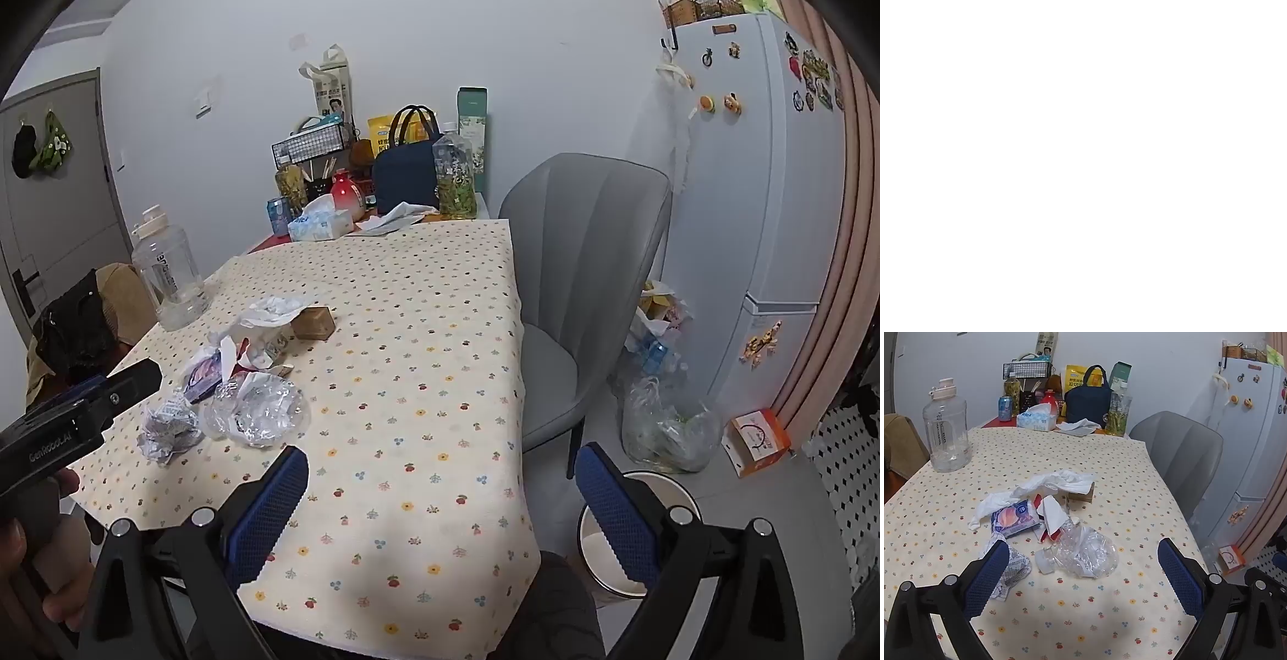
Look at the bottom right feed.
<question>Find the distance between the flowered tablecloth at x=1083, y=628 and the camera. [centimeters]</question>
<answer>17.2</answer>
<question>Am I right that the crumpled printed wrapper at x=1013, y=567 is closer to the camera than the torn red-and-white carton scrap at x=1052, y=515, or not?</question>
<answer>yep</answer>
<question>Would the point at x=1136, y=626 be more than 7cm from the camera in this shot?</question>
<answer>yep</answer>
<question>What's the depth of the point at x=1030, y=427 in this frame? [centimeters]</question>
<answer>64.3</answer>
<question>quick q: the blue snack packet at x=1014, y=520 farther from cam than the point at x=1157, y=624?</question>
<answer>yep</answer>
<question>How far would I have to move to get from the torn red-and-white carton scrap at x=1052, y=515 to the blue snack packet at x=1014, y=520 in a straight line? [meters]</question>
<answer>0.061</answer>
